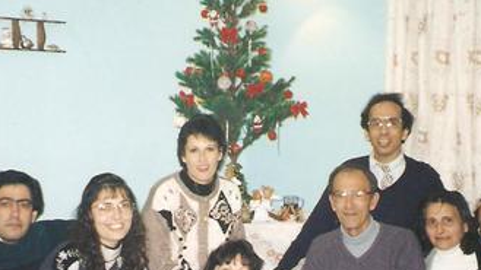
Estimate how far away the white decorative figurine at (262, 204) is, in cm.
416.4
